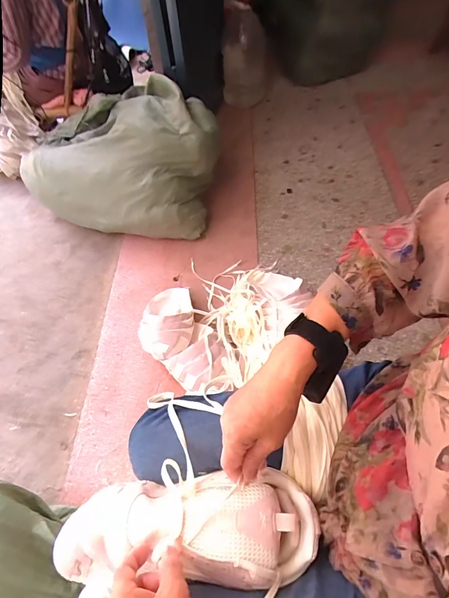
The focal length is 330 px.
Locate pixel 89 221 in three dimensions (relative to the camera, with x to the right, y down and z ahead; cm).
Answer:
(-48.7, -27.8, 118.6)

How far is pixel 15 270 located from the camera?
4.172ft

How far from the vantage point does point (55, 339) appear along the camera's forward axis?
1076mm

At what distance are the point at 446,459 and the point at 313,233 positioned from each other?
1126 mm

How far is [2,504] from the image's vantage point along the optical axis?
64.4 centimetres

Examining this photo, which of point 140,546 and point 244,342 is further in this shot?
point 244,342

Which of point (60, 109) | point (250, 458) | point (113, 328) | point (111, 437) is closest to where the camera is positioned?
point (250, 458)

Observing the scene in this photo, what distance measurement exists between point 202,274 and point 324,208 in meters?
0.585

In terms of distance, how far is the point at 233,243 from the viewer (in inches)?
47.81

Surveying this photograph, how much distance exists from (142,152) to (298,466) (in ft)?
3.245

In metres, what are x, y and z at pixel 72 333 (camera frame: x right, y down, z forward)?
(-0.503, 0.113, 1.086)

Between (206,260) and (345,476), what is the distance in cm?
91.7

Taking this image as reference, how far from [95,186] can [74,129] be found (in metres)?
0.337

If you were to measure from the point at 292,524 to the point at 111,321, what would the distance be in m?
0.866

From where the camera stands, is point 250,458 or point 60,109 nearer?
point 250,458

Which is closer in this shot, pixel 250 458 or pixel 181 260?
pixel 250 458

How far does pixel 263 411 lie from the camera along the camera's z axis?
30.2cm

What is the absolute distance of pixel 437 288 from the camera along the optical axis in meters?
0.282

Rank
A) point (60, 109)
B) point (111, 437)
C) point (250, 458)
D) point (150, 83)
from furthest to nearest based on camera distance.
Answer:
1. point (60, 109)
2. point (150, 83)
3. point (111, 437)
4. point (250, 458)

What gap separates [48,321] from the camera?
1.113m

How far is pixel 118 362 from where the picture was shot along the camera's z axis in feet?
3.252

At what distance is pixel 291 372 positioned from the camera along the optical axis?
0.305 metres

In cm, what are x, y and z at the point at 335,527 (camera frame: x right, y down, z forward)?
(11.5, 23.8, 34.2)
